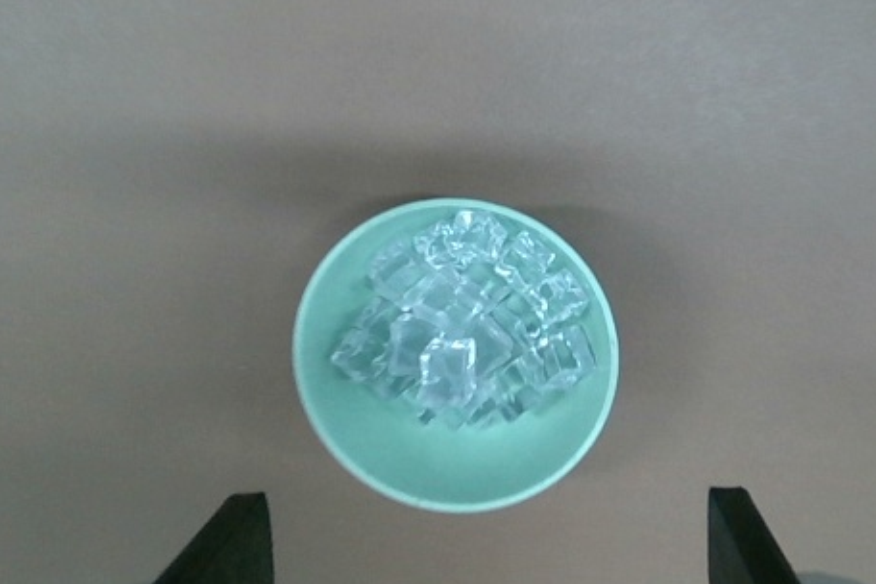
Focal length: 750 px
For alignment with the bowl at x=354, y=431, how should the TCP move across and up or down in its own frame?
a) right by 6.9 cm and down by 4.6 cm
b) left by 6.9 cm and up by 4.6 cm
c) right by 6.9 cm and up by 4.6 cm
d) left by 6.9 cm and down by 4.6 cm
d)

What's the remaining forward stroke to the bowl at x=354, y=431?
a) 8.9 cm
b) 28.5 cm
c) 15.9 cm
c)

